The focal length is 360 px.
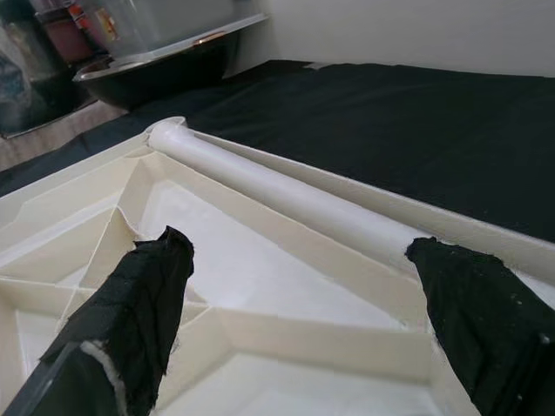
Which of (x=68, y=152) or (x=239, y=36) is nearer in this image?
(x=68, y=152)

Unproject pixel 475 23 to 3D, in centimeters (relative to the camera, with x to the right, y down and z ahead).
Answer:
(24.4, -22.9, 43.3)

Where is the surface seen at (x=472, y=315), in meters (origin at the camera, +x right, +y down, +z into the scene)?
(0.041, 0.023, 0.074)

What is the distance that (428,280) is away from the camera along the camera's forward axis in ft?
0.301

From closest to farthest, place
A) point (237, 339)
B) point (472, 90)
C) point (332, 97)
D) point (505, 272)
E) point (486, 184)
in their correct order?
point (505, 272)
point (237, 339)
point (486, 184)
point (472, 90)
point (332, 97)

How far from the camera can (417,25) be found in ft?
1.610

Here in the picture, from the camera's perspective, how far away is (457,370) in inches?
3.07

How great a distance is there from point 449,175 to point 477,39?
27.9 cm

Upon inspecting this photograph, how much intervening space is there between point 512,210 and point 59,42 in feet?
3.529

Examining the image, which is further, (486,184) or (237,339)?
(486,184)

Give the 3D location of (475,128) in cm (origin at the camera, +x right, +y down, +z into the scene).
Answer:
(18.1, -7.3, 32.2)

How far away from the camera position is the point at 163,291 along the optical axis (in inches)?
3.18

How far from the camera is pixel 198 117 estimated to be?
559mm

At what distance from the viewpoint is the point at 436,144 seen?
314 millimetres

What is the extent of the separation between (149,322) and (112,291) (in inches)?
0.40

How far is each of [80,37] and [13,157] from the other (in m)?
0.354

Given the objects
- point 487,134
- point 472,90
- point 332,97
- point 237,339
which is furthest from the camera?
point 332,97

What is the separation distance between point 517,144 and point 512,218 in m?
0.103

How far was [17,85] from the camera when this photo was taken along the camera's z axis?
33.19 inches

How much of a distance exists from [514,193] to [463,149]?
0.074m

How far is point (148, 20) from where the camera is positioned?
2.037 feet

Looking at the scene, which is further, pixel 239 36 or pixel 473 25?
pixel 239 36

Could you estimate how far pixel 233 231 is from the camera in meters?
0.245
